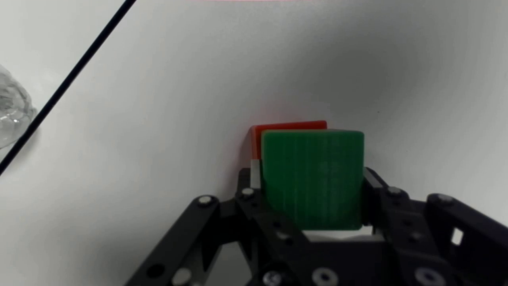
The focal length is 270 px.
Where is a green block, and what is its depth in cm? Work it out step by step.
Location: (311, 158)
Endpoints: (263, 178), (362, 180)
Apparent span = sqrt((362 - 263)^2 + (180 - 178)^2) = 99 px
Actual span ≈ 5.0 cm
Distance = focal length * actual span / apparent span = 270 * 5.0 / 99 = 13.6 cm
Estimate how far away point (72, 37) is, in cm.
21.7
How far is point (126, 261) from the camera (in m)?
0.232
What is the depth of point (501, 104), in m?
0.245
